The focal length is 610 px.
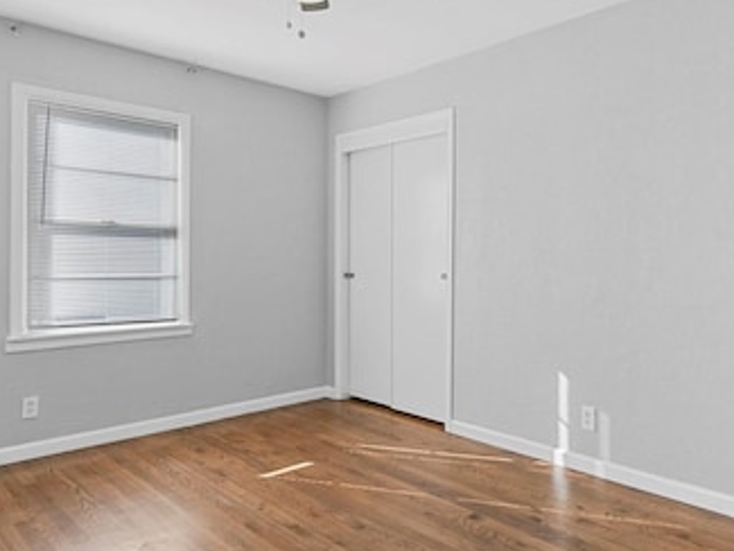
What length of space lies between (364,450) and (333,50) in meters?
2.48

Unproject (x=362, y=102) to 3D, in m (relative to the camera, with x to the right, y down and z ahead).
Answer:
(0.01, -1.32, 4.73)

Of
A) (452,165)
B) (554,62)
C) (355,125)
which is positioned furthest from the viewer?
(355,125)

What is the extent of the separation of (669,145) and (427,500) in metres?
2.06

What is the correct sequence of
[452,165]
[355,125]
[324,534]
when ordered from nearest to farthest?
1. [324,534]
2. [452,165]
3. [355,125]

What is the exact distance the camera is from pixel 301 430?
13.8 ft

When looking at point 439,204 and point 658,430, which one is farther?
point 439,204

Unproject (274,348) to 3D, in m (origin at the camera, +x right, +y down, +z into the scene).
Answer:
(-0.65, 0.56, 4.85)

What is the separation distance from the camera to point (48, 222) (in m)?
3.95

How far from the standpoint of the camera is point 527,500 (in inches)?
111

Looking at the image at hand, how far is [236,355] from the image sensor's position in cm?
466

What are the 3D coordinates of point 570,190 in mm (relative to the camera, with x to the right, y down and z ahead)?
(1129, -466, 3196)

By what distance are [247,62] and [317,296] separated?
1.83 m

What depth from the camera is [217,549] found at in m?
2.56

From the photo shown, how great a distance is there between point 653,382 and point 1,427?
3.53 m

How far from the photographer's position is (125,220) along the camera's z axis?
13.9ft

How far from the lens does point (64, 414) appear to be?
399cm

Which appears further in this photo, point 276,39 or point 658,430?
point 276,39

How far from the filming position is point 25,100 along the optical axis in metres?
3.84

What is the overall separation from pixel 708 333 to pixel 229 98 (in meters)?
3.56

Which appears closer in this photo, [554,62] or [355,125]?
[554,62]

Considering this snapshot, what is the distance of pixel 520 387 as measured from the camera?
351 cm

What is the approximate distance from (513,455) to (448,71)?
8.11ft
